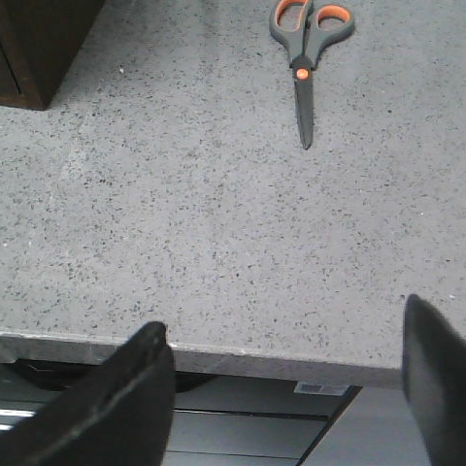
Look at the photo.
- How far is the scissors near (305, 41) from where the fingertips are? Answer in a sentence.
- The distance separating the scissors near (305, 41) from the fingertips is 37.1 cm.
